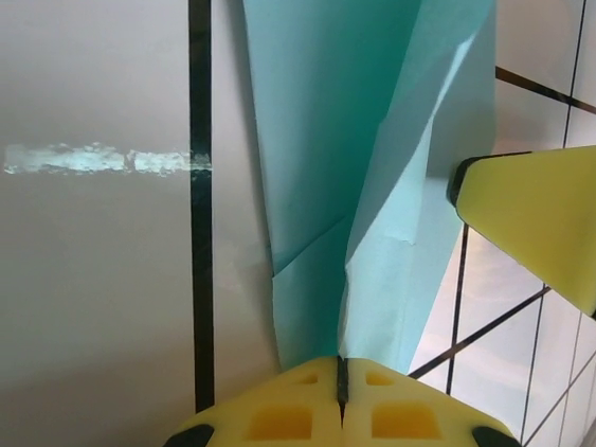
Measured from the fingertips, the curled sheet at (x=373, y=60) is 71 mm away.
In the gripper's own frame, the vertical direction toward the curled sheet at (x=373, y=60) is up.
